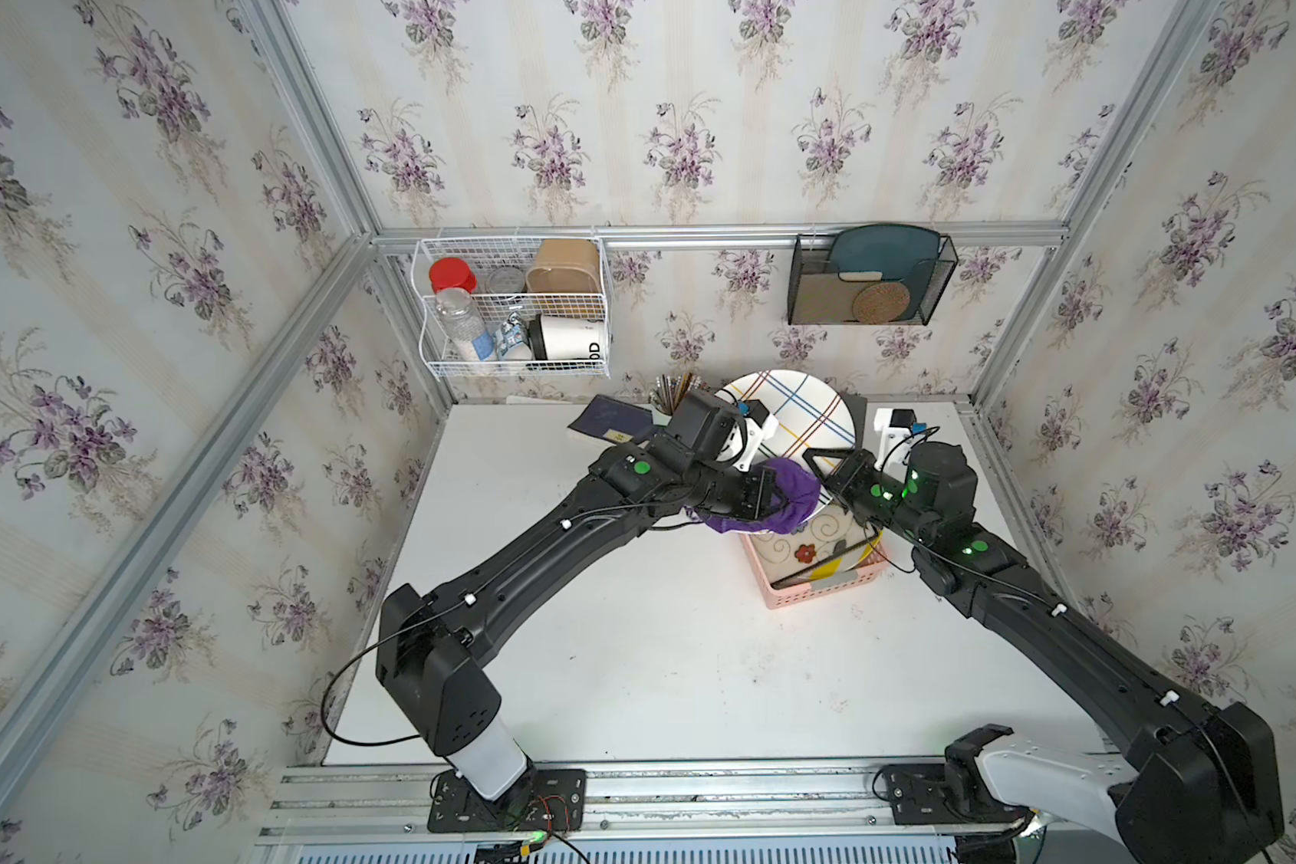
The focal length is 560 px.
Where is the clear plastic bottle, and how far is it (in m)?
(453, 305), 0.868 m
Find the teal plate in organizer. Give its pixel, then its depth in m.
(908, 256), 0.964 m
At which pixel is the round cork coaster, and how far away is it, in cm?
(877, 302), 98.7 cm
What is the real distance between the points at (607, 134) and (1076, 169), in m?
0.755
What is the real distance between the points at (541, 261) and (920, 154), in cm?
63.5
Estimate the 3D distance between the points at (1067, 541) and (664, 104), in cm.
101.0
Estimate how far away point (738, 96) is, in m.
0.833
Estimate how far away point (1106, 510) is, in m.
0.925
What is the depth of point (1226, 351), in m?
0.719
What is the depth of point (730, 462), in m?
0.631
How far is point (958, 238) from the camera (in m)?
0.964
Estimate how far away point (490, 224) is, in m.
0.974
